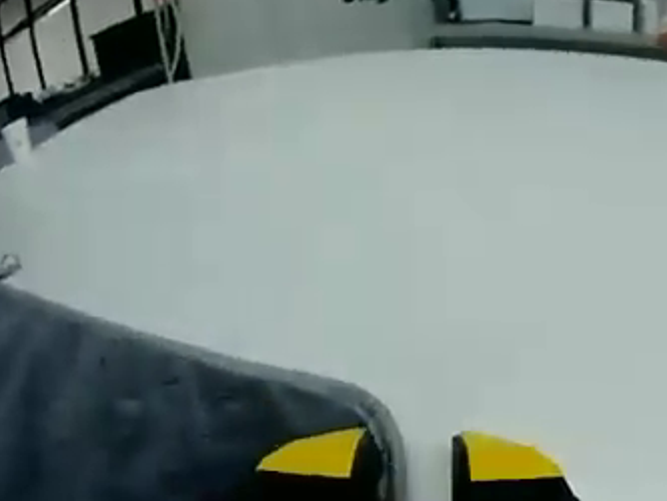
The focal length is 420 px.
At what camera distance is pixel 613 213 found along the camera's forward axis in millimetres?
207

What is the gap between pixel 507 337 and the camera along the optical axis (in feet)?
0.498

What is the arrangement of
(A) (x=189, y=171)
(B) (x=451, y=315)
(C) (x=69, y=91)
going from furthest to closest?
(C) (x=69, y=91) > (A) (x=189, y=171) > (B) (x=451, y=315)

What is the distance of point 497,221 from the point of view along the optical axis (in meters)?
0.221

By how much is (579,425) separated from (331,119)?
1.292ft

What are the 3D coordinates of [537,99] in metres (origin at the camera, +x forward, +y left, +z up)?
(0.417, -0.226, 0.172)

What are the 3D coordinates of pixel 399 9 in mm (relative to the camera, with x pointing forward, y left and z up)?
(2234, -353, 1452)

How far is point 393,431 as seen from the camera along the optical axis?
0.126 meters

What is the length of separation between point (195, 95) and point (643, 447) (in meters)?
0.865

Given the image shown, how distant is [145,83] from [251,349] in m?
2.915

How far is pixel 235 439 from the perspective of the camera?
0.434 feet

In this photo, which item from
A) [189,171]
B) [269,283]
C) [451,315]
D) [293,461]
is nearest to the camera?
[293,461]

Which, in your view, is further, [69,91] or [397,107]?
[69,91]

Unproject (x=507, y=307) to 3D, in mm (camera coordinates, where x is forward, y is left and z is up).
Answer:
(166, -72, -24)

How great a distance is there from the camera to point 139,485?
4.72 inches

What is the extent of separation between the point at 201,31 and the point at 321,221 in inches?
114.80

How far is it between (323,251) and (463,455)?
0.480 ft

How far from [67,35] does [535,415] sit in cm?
545.9

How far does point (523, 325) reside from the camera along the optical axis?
0.508 feet

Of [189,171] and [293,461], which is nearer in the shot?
[293,461]

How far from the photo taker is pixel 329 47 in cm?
249.5

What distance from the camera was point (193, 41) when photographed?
8.604 feet

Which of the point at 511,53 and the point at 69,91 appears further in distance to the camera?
the point at 69,91
